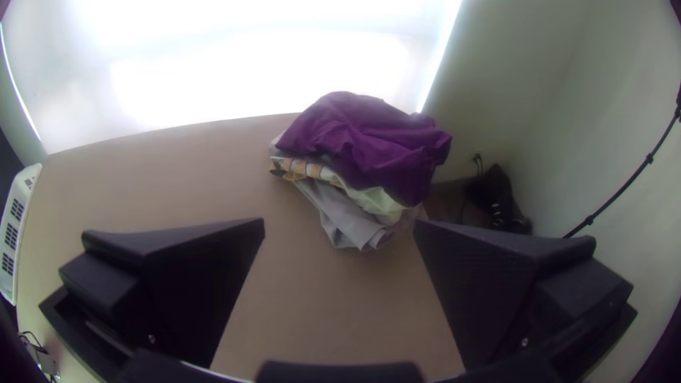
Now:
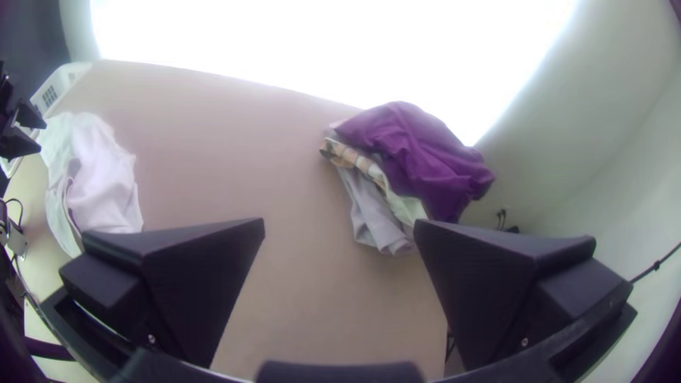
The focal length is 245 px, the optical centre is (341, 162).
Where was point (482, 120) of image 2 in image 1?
[423, 78]
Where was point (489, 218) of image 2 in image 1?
[466, 164]
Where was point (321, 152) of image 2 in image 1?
[272, 172]
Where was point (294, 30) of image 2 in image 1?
[211, 58]
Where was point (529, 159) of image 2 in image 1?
[484, 99]
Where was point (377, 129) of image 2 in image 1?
[315, 131]
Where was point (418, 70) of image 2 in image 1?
[344, 53]
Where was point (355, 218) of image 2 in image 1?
[326, 226]
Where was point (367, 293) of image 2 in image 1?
[365, 293]
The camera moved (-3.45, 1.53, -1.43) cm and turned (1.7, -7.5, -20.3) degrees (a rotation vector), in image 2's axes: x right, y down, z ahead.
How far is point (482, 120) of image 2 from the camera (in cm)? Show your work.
In image 1: (423, 78)
Lens distortion: too large to triangulate
Estimated depth: about 79.2 cm
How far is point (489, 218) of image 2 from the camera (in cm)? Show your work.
In image 1: (466, 164)
Lens distortion: too large to triangulate
Estimated depth: about 126.3 cm
